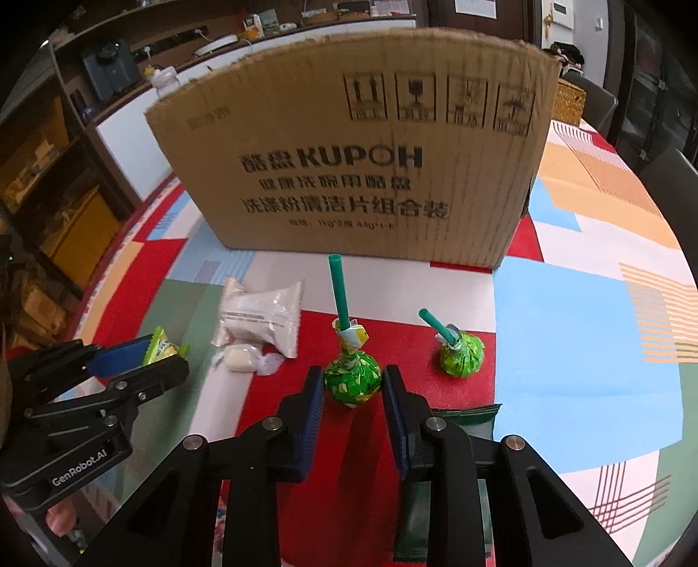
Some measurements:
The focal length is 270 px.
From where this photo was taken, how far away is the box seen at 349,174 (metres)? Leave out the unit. 0.132
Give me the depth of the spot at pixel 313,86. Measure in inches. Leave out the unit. 3.5
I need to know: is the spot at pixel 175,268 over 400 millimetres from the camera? no
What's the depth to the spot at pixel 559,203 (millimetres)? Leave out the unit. 206
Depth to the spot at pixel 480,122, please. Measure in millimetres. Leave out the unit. 87
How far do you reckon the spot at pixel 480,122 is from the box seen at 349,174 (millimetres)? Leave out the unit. 73
